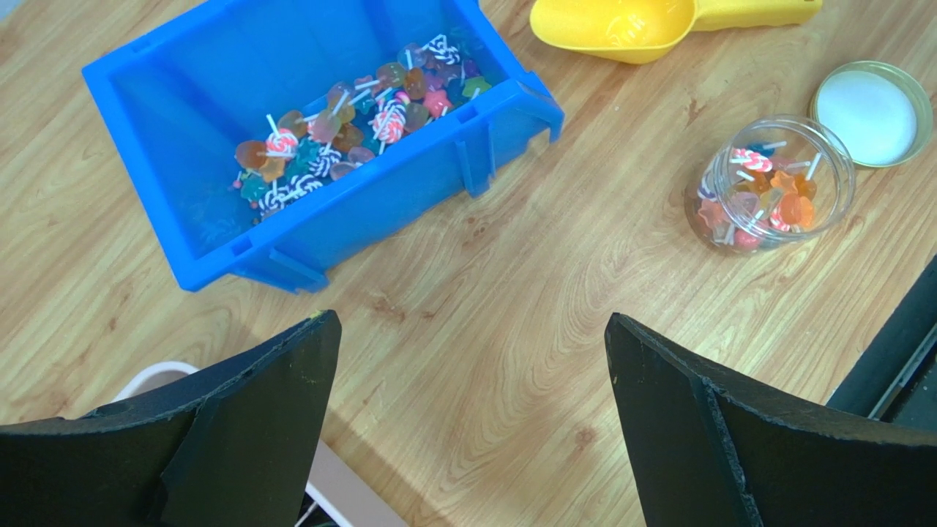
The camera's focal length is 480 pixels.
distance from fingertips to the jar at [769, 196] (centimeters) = 26.7
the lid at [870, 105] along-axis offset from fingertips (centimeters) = 25.3
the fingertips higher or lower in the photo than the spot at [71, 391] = higher
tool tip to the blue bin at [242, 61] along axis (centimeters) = 22.3
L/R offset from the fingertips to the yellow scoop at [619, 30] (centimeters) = right by 10.9
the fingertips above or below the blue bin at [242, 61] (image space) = below
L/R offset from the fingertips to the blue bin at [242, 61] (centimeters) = left by 15.6
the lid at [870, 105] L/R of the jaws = right
